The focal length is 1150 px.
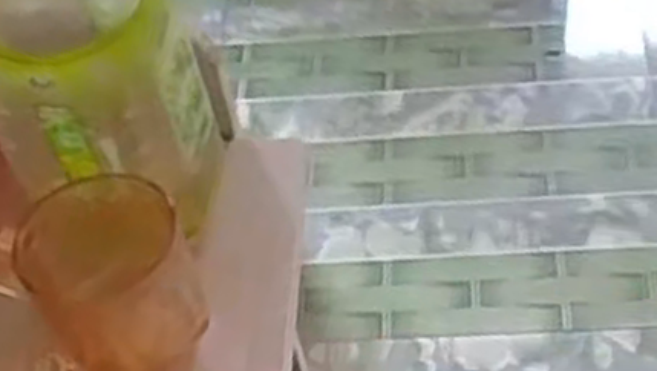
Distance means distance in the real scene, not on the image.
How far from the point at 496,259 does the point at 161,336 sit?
0.86m

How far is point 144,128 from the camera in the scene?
0.55m

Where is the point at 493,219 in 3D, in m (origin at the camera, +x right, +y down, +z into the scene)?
(0.207, 0.043, 1.424)

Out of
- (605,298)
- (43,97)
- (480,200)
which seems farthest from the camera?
(480,200)

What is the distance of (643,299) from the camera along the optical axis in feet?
4.26

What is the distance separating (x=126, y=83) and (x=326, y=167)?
0.97 meters

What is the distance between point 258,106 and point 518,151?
1.210 ft

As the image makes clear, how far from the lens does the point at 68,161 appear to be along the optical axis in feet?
1.86

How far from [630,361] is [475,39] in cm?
56.9

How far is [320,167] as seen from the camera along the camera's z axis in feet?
4.93

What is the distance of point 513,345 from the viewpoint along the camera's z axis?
1.28 metres

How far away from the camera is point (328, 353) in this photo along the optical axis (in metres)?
1.30

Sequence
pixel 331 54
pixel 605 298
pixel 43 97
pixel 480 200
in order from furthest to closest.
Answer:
pixel 331 54
pixel 480 200
pixel 605 298
pixel 43 97

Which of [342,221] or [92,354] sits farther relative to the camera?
[342,221]

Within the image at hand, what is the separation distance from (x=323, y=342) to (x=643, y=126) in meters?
0.52

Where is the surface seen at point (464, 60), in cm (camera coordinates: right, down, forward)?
(19.2, -17.6, 160.9)

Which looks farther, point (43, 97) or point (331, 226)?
point (331, 226)

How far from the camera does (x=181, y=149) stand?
0.57 meters

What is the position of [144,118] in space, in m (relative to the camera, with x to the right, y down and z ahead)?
(-0.086, -0.031, 0.546)

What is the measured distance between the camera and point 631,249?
1354 mm

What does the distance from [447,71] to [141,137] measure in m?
1.08

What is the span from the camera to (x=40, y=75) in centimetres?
52.7
